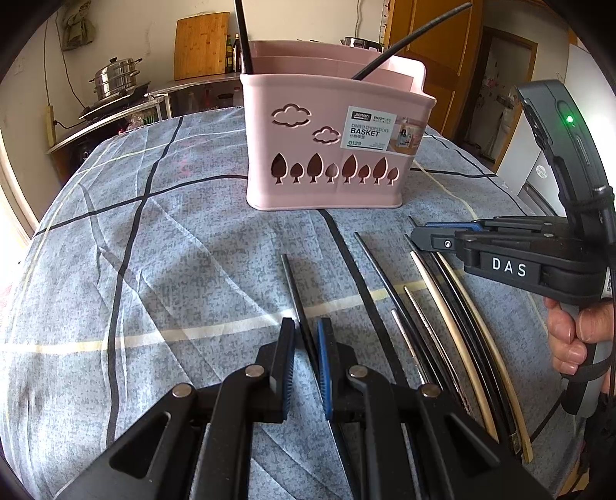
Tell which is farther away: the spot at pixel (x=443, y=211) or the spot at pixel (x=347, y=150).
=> spot at pixel (x=443, y=211)
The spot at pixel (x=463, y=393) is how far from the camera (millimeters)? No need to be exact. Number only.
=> 102
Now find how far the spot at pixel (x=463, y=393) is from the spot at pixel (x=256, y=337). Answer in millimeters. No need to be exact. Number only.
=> 128
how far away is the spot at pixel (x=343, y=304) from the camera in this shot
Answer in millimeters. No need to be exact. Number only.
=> 138
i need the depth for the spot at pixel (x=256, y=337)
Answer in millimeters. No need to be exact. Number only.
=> 121
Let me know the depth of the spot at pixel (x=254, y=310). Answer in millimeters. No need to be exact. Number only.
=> 131
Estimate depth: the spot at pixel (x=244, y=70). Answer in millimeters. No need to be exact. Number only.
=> 116
